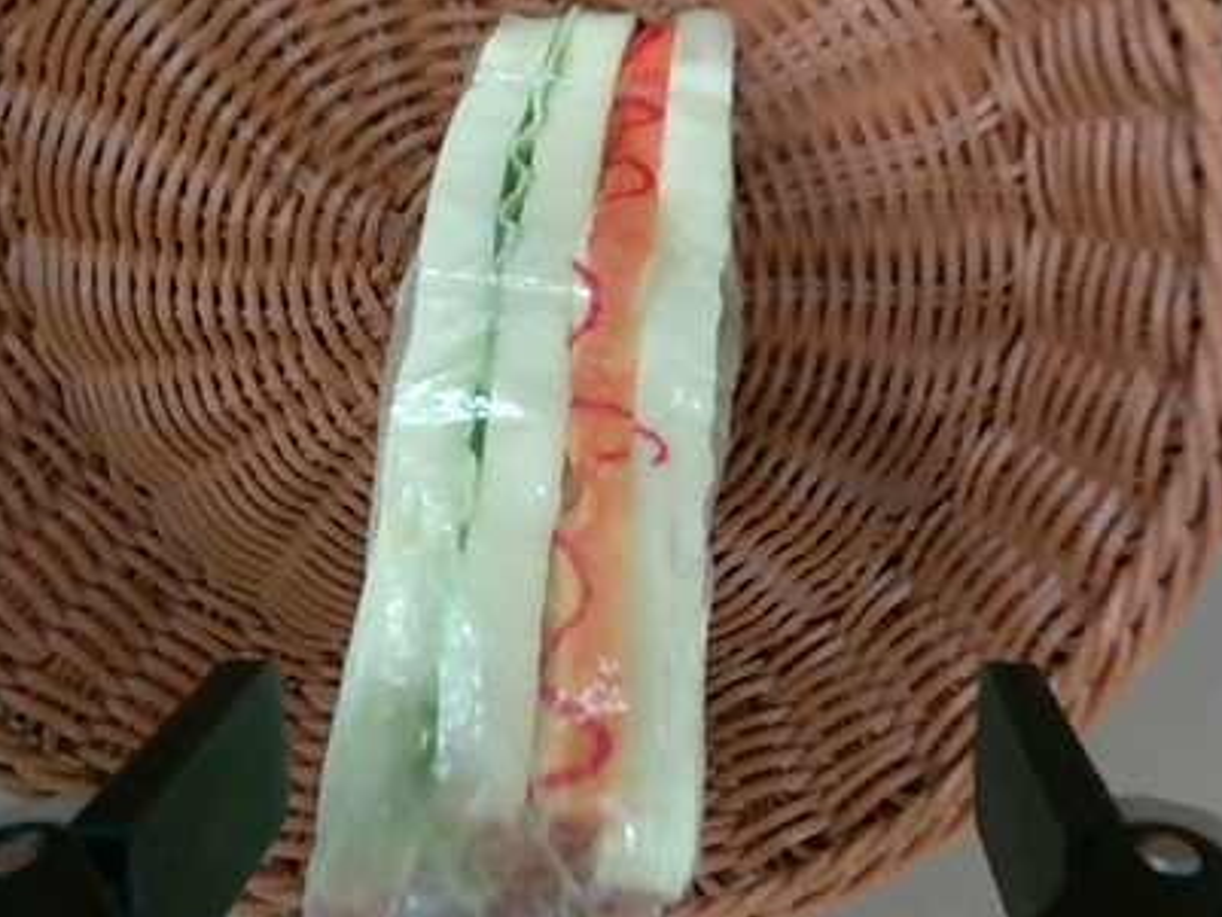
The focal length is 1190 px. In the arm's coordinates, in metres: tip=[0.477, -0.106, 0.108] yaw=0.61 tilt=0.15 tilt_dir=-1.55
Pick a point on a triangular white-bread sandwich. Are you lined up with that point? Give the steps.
Triangular white-bread sandwich: pixel (543, 501)
Where the gripper would land: (639, 680)
Gap right in the image ≈ -0.014 m
Gap up in the image ≈ 0.024 m
Image right, in the arm's axes = (cos(yaw), sin(yaw)) = (cos(0.61), sin(0.61)) = (0.820, 0.573)
Image up, in the arm's axes = (-sin(yaw), cos(yaw)) = (-0.573, 0.820)
Move = gap right × image right + gap up × image up = -0.014 × (0.820, 0.573) + 0.024 × (-0.573, 0.820) = (-0.025, 0.012) m
New position = tip + move = (0.477, -0.106) + (-0.025, 0.012) = (0.452, -0.094) m
Length of the move = √((-0.025)² + 0.012²) = 0.028 m
Lined up (within 0.02 m)? 0.028 ≥ 0.02, so no
